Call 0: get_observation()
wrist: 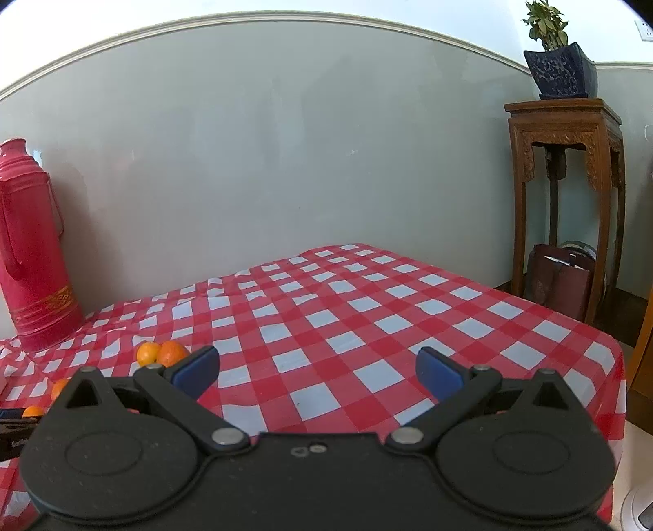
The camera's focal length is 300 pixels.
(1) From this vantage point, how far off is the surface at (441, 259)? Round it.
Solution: Roughly 76 centimetres
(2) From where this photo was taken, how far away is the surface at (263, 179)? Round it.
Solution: Roughly 56 centimetres
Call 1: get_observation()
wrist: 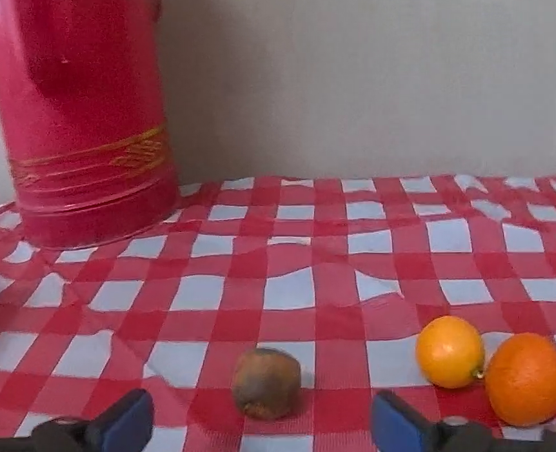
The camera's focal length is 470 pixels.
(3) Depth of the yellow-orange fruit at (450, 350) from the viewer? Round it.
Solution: Roughly 19 centimetres
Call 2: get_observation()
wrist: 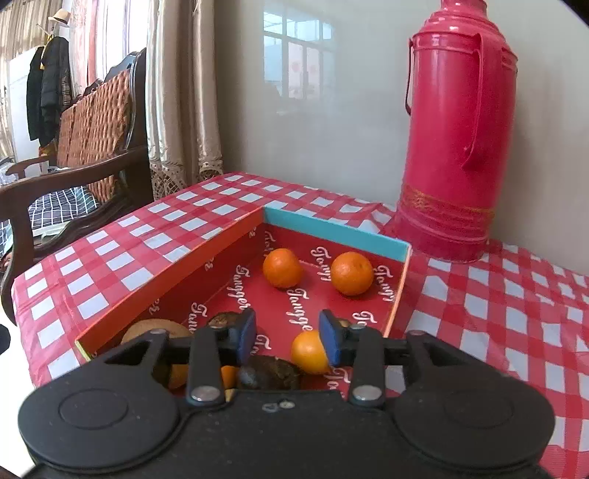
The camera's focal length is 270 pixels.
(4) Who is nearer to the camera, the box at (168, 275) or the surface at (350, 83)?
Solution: The box at (168, 275)
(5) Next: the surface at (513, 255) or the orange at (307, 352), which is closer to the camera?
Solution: The orange at (307, 352)
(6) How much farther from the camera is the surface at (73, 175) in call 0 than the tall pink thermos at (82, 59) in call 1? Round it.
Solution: 11 centimetres
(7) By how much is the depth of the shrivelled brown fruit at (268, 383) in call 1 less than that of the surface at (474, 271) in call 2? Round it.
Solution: 11 centimetres
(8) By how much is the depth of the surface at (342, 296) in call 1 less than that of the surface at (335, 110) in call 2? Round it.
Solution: 19 centimetres
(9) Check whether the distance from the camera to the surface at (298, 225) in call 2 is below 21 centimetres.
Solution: Nope
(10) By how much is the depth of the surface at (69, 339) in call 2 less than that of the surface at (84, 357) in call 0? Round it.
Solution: 12 centimetres
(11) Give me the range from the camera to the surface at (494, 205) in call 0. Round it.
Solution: Roughly 80 centimetres
